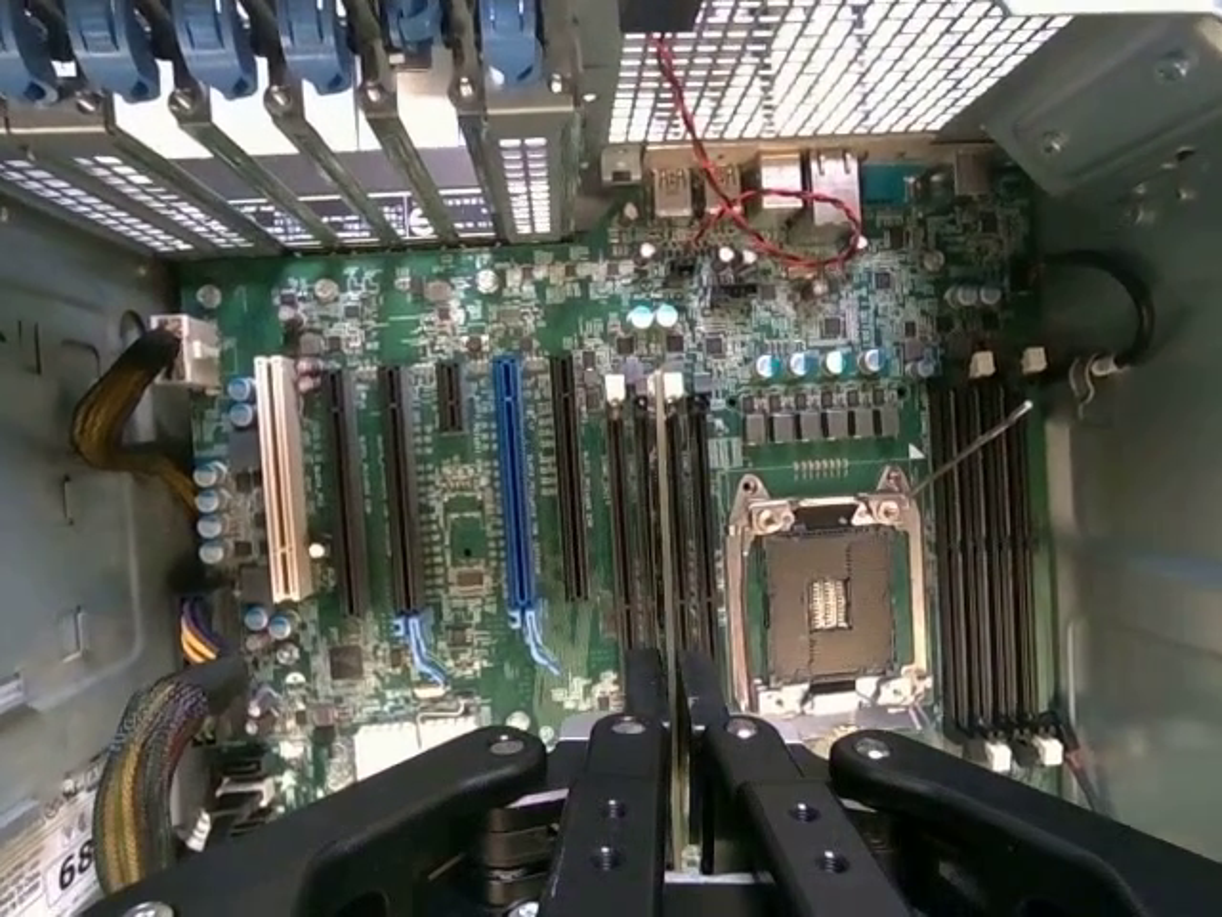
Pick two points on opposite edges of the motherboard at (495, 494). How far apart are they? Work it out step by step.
Physical size ~ 27.8 cm
Opposite edges: (200, 529), (937, 443)
Apparent size = sqrt((937 - 200)**2 + (529 - 443)**2) = 742 px
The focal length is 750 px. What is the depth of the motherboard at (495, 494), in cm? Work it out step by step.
Depth = focal length * physical size / apparent size = 750 * 27.8 / 742 = 28.1 cm
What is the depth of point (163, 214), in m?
0.222
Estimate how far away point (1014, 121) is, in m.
0.227
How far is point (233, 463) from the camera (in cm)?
27.2
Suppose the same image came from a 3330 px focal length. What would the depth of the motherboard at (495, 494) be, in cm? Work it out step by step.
Depth = focal length * physical size / apparent size = 3330 * 27.8 / 742 = 124.8 cm
